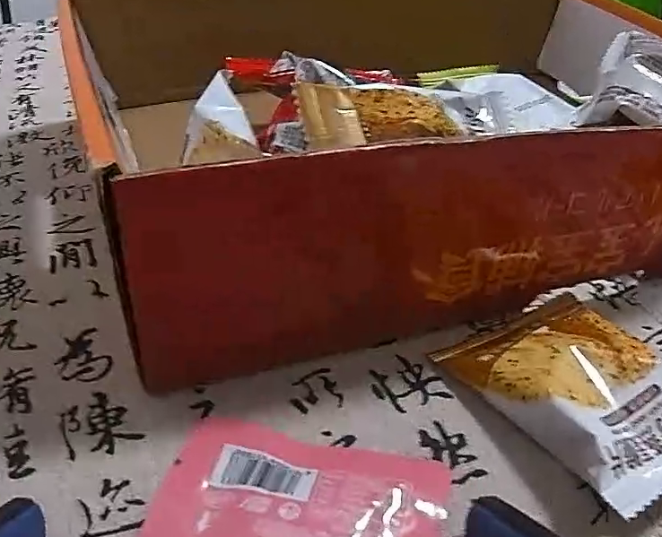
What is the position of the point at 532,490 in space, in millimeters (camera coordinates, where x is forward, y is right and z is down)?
(165, 54, 57)

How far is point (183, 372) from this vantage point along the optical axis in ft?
0.595

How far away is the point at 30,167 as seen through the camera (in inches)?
11.71

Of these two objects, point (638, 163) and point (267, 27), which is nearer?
point (638, 163)

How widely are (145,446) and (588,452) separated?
0.116 metres

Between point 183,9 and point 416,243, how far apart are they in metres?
0.226

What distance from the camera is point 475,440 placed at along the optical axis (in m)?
0.178

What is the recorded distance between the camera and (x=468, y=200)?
18.2 cm

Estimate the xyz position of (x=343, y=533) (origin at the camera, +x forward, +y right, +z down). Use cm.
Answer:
(14.9, 0.4, 6.2)

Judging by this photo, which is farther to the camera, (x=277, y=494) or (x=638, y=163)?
(x=638, y=163)

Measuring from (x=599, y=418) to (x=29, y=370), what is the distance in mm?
165

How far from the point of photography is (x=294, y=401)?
0.186 m

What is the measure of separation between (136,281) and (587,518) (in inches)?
5.12

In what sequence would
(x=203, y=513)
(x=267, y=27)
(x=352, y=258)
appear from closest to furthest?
(x=203, y=513)
(x=352, y=258)
(x=267, y=27)

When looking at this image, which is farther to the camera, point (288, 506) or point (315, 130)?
point (315, 130)

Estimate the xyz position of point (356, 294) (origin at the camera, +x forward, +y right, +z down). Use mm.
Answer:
(188, 7, 7)

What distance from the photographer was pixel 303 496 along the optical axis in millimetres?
158

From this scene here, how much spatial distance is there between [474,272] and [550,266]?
0.106 ft

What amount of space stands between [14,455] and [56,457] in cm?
1.2

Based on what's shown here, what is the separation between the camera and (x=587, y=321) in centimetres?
20.4

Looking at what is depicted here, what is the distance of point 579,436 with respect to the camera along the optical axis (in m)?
0.160

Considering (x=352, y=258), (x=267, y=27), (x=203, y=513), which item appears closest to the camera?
(x=203, y=513)

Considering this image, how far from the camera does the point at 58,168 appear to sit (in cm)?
29.7
